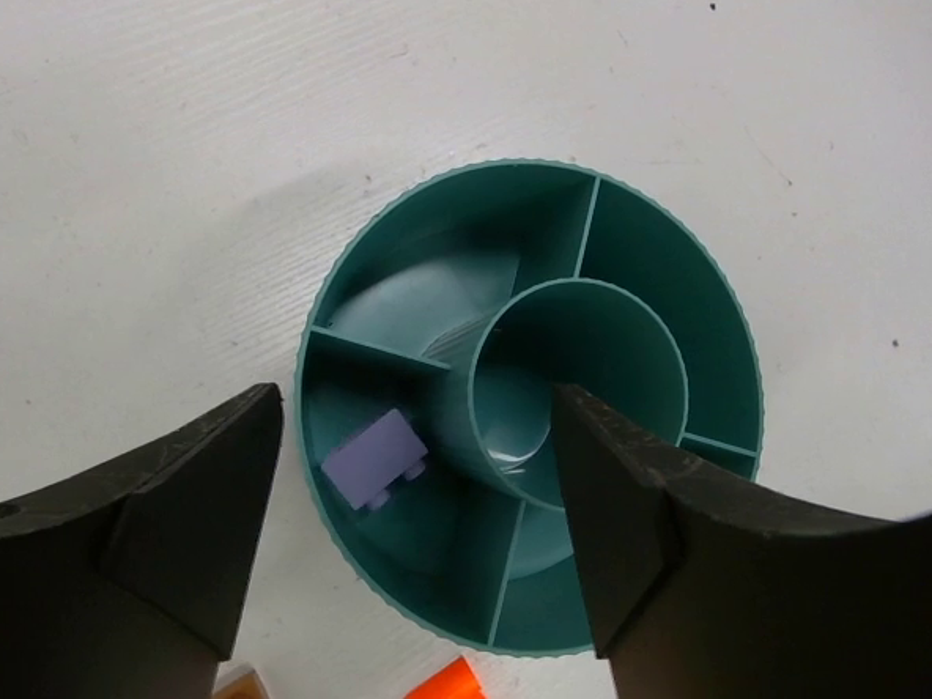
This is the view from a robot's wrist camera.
Vertical direction of the purple brick @ column 388, row 451 from the teal divided bowl @ column 514, row 277 in the frame: down
The teal divided bowl @ column 514, row 277 is out of line with the gripper, and to fix that it must be moved in the image to the left.
Looking at the gripper, you'd find the purple brick @ column 388, row 451 off to the left in this shot.
